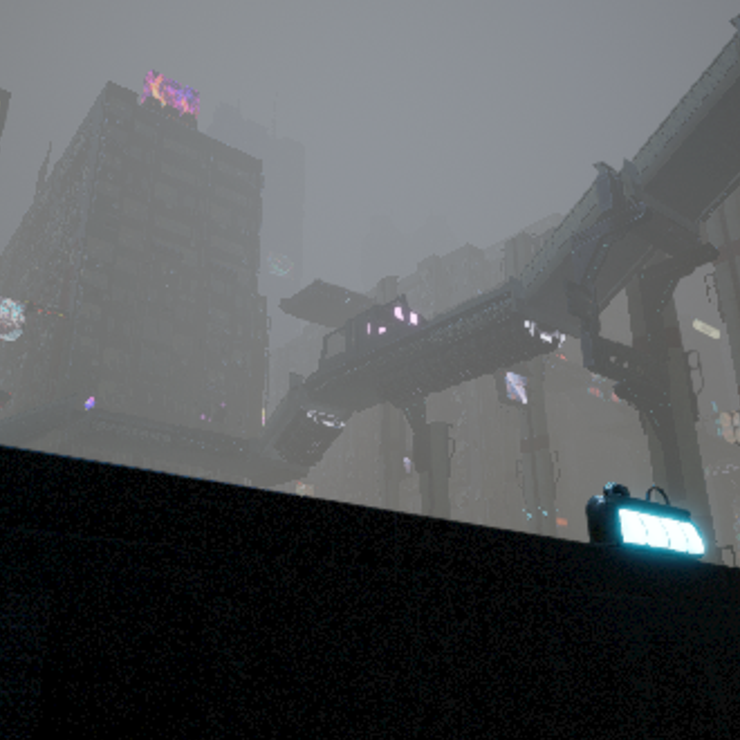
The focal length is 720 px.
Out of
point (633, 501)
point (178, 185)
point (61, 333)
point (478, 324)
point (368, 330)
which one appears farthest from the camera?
point (178, 185)

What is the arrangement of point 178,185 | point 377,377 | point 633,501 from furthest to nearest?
point 178,185
point 377,377
point 633,501

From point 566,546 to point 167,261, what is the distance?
62.8 m

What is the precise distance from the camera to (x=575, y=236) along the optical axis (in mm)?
34104

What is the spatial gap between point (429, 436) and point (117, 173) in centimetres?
3781

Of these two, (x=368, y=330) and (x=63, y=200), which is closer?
(x=368, y=330)

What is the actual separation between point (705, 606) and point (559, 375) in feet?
248

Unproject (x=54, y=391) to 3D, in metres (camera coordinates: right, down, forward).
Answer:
(-25.52, 1.66, 55.23)

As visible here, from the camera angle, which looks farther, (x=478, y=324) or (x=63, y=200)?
(x=63, y=200)

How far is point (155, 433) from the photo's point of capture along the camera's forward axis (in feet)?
159

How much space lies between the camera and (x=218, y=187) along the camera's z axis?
240 ft

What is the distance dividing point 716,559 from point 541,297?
45.6 feet

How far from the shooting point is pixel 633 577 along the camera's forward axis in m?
5.64

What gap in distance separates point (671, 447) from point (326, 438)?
2372cm

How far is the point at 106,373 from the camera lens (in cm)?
5838

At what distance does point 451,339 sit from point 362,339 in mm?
7349

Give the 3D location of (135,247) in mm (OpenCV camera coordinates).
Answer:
(-21668, -11262, 63753)

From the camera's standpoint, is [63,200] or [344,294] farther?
[63,200]

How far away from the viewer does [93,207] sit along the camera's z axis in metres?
59.5

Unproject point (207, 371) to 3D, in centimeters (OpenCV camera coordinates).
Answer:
(-1484, 4, 6320)

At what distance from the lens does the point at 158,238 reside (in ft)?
215

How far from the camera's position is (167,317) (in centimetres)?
6203

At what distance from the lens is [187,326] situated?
6485cm
